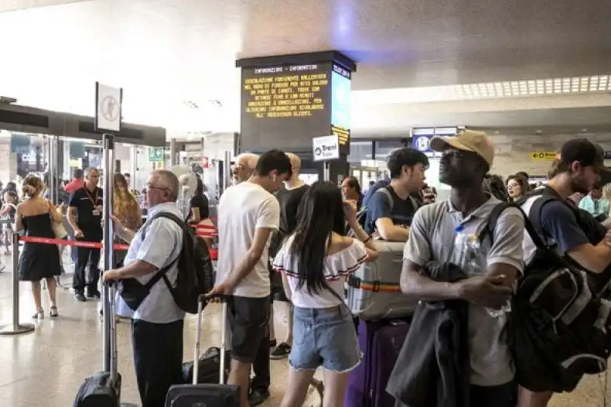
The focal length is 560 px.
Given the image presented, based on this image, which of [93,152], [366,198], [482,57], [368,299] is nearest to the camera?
[368,299]

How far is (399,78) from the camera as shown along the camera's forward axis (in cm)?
864

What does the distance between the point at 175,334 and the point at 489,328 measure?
200 cm

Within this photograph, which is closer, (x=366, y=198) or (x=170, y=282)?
(x=170, y=282)

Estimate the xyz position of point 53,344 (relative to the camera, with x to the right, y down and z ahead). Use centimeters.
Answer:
(-243, 136, 535)

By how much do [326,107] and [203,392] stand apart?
16.3 feet

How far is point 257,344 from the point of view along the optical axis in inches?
128

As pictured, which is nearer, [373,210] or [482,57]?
[373,210]

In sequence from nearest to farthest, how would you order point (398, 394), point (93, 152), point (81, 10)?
point (398, 394), point (81, 10), point (93, 152)

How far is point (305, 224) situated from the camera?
109 inches

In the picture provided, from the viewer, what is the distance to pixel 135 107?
1346 centimetres

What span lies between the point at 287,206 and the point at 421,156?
119 centimetres

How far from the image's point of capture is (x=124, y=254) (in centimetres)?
688

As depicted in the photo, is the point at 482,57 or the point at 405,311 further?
the point at 482,57

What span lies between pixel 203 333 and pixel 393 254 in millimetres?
3097

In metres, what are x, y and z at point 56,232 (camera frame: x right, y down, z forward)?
(-3.11, 0.36, 6.93)

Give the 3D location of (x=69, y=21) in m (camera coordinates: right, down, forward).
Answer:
(-2.47, -1.91, 5.82)

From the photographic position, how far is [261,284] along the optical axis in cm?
330

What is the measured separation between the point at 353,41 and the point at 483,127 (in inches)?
379

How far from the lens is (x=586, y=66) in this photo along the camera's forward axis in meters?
7.85

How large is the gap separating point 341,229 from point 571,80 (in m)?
8.24

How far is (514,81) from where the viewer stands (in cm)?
929

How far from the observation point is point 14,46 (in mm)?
7137
